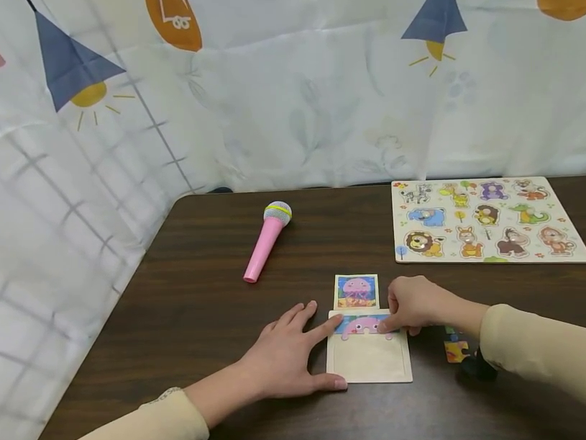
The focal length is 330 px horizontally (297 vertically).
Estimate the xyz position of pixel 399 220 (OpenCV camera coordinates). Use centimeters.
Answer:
(19.7, 0.1, 59.6)

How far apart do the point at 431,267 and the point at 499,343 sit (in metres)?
0.226

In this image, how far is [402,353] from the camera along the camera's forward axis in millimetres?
424

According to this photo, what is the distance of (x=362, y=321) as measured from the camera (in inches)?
18.40

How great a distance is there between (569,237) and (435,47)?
397 millimetres

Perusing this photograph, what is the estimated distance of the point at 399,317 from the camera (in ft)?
1.345

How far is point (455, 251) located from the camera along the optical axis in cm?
52.1

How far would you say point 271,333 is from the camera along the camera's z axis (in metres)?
0.435

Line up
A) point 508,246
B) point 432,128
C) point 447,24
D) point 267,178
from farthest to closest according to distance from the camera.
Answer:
point 267,178 > point 432,128 > point 508,246 > point 447,24

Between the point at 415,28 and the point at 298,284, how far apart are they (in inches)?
18.19

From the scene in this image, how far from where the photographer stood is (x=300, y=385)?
370 mm

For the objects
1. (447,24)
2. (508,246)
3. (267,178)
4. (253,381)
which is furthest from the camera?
(267,178)

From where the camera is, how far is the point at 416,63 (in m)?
0.511

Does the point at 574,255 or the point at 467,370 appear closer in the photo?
the point at 467,370

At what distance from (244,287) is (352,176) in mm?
323

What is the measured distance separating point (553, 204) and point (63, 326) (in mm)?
799

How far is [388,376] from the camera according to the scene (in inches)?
16.01

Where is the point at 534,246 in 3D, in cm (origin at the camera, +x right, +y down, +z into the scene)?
(39.0, 4.7, 49.6)

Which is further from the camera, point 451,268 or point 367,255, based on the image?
point 367,255

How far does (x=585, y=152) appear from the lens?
1.890 feet

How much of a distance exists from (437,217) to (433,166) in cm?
13.3

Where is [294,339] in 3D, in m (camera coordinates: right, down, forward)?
(0.003, 0.163, 0.409)
